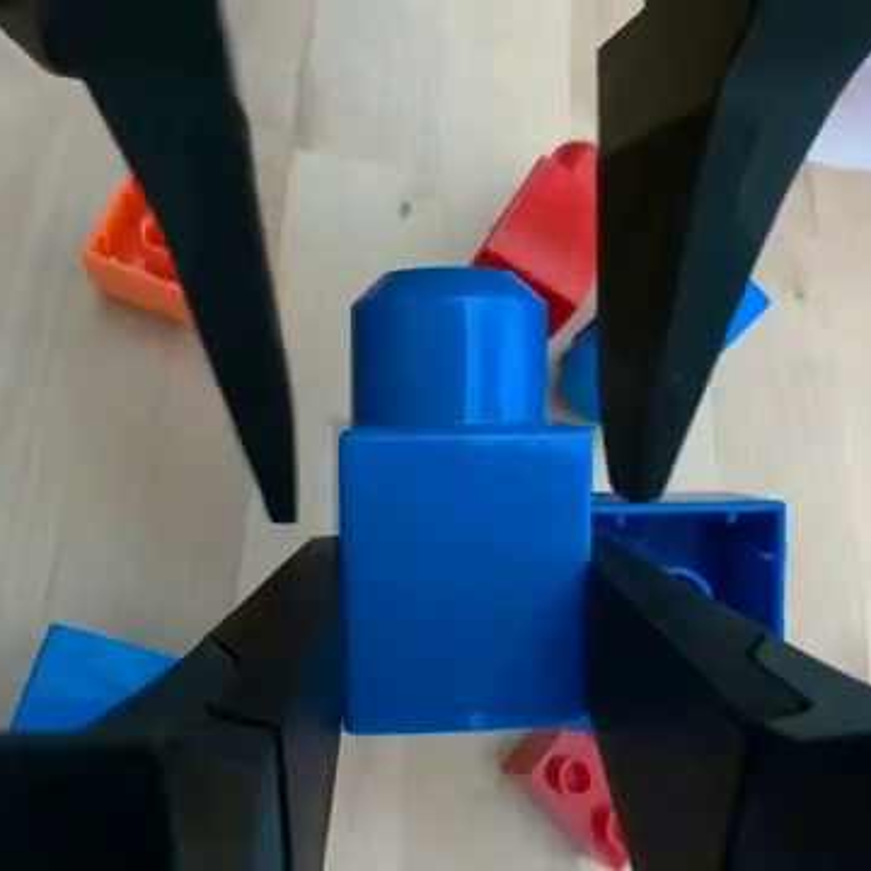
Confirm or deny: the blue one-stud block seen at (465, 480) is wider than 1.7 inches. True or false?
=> False
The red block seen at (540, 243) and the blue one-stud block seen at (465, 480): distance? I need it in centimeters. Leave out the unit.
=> 14.0
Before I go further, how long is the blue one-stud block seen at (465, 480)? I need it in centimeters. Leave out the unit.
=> 5.7
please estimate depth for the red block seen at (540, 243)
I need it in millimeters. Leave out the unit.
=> 217
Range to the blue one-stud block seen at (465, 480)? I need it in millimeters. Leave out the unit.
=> 95
